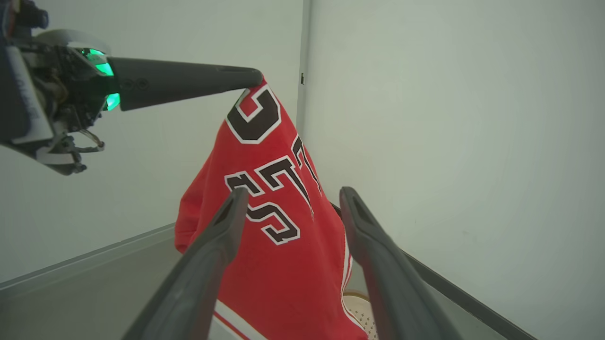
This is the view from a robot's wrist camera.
The depth of the surface at (506, 51) is 0.401 m.
The range from the camera to the surface at (211, 236) is 0.078 m.
From the lens, the surface at (53, 268) is about 0.677 m away.
Of the surface at (486, 122) and the surface at (530, 53), the more distant from the viewpoint is the surface at (486, 122).
The depth of the surface at (411, 110) is 0.573 m.
In this image, the depth of the surface at (189, 278) is roughly 0.062 m.
The surface at (486, 122) and the surface at (211, 236) are 0.577 m apart.
